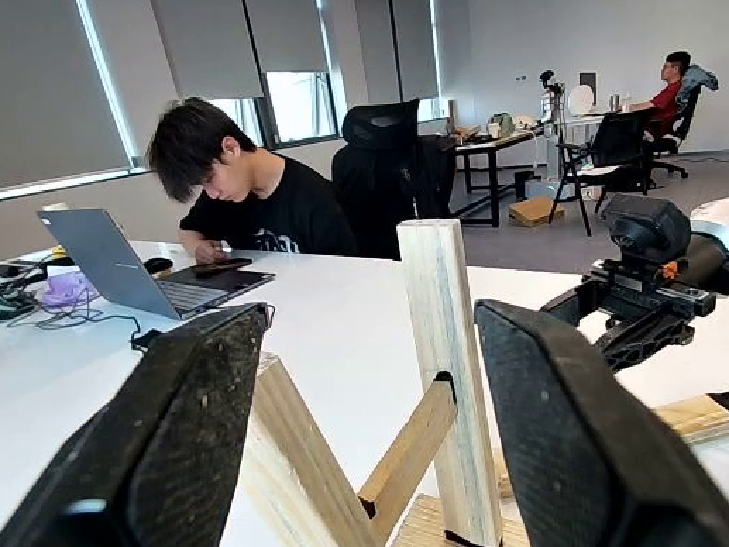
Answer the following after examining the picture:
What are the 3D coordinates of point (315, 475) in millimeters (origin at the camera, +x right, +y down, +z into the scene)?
(-17, 68, 141)

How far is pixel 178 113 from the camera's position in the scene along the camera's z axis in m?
0.907

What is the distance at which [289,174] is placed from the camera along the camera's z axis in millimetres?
1030

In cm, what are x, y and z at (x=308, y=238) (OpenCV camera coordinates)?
(-13.7, -8.3, 103.2)

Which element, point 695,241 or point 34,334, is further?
point 34,334

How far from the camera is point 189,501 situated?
0.209ft

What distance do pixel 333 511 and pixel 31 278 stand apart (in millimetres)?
1228

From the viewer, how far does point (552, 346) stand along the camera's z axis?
70 mm

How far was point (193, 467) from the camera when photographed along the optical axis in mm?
65

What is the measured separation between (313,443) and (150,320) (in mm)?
802

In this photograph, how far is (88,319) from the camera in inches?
35.92

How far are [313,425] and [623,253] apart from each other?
276 mm

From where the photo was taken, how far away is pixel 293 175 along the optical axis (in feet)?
3.383

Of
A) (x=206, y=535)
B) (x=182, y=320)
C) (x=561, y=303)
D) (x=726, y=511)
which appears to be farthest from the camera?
(x=182, y=320)

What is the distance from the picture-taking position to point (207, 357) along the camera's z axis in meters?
0.072

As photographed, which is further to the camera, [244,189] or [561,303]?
[244,189]

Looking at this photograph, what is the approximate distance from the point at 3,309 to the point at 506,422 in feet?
4.027

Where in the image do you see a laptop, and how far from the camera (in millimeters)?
(121,265), 770 millimeters
